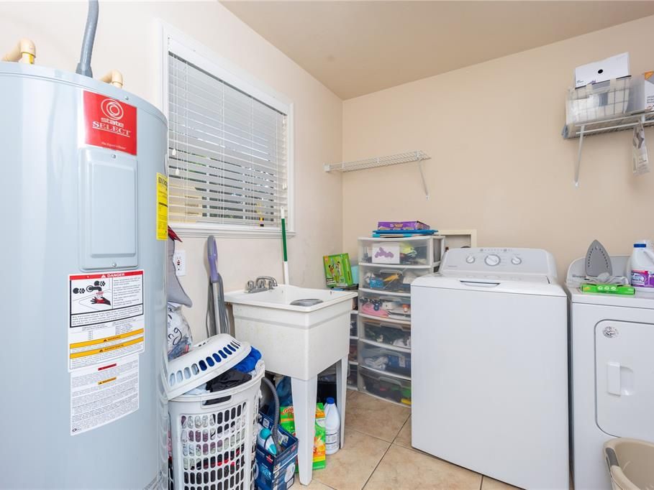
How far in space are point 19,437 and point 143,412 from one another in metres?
0.24

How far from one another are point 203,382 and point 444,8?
88.2 inches

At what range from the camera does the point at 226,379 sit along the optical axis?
1.18 metres

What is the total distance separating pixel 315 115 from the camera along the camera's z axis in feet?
8.40

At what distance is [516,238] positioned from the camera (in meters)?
2.23

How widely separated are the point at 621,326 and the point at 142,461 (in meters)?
1.73

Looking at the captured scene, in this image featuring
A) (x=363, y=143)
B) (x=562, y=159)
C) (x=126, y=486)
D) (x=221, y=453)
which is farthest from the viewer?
(x=363, y=143)

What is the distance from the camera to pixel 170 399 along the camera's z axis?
107 centimetres

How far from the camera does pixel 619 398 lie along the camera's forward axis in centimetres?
127

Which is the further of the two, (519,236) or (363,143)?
(363,143)

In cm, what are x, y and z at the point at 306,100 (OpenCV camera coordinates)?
(-16, -113, 245)

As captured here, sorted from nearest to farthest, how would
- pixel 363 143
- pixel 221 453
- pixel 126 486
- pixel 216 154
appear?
pixel 126 486 → pixel 221 453 → pixel 216 154 → pixel 363 143

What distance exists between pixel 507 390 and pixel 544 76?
203 cm

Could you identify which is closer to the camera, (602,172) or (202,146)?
(202,146)

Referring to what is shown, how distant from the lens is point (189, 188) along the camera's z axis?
1570mm

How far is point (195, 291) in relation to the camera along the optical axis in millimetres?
1576

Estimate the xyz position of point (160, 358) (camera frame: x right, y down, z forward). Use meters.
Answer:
(-0.48, 0.32, 0.89)

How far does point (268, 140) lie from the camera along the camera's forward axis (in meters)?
2.08

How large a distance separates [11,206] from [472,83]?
8.87 feet

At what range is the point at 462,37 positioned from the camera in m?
2.05

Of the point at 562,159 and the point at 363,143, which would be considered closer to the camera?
the point at 562,159

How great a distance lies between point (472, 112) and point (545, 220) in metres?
0.95

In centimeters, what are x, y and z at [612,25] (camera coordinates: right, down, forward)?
(175, -135, 196)
